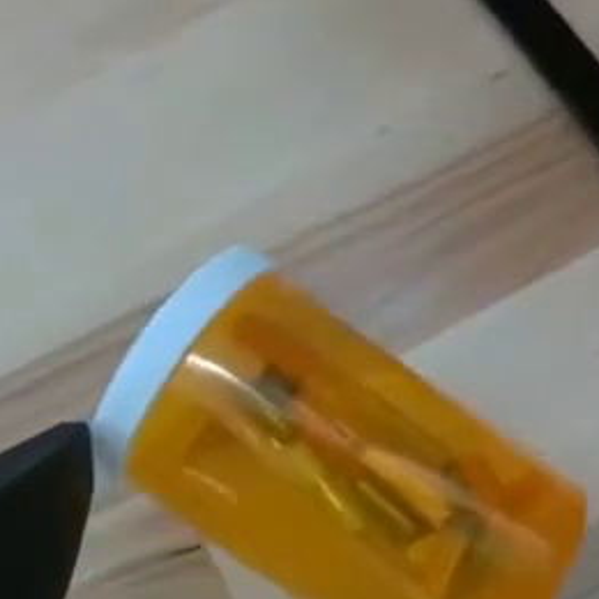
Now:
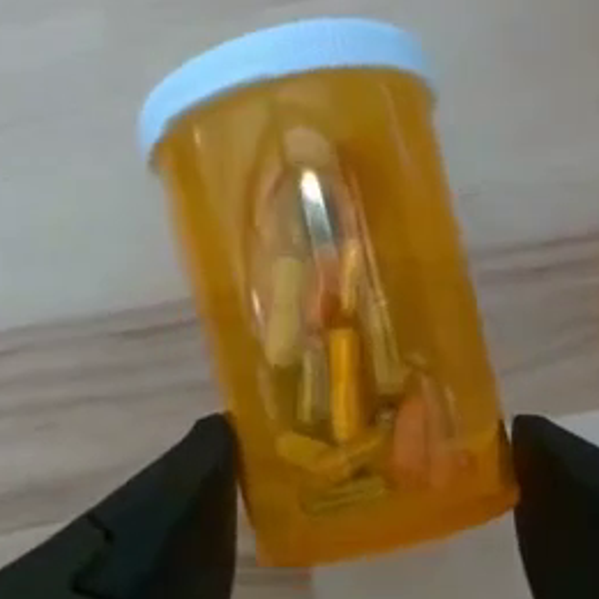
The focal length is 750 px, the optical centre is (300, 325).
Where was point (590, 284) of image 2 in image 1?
[383, 242]
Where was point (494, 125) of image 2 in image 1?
[273, 134]
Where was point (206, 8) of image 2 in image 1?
[15, 102]
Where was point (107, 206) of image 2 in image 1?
out of view
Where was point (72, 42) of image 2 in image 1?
out of view
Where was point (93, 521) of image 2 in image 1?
on the gripper
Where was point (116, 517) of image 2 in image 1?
on the gripper
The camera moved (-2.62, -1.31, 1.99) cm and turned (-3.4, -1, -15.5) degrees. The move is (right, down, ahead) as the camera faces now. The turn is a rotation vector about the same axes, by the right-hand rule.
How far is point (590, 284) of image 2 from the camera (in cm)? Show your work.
Same point in image 1: (383, 242)
Lens distortion: small
Corrected for the turn = (383, 242) rotated by (3.4, 1, 15.5) degrees = (422, 224)
Parallax in x = 422 − 590 = -168 px
Pixels from centre = 422 − 300 = 122 px
Depth = (focal length × move right − pixels from centre × move ahead) / parallax = (750 × (-2.62) − 122 × 1.99) / (-168) = (-1965 − 242.78) / (-168) = -2207.78 / (-168) = 13.1 cm
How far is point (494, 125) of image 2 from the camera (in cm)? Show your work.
Same point in image 1: (273, 134)
Lens distortion: small
Corrected for the turn = (273, 134) rotated by (3.4, 1, 15.5) degrees = (345, 88)
Parallax in x = 345 − 494 = -149 px
Pixels from centre = 345 − 300 = 45 px
Depth = (focal length × move right − pixels from centre × move ahead) / parallax = (750 × (-2.62) − 45 × 1.99) / (-149) = (-1965 − 89.55) / (-149) = -2054.55 / (-149) = 13.8 cm
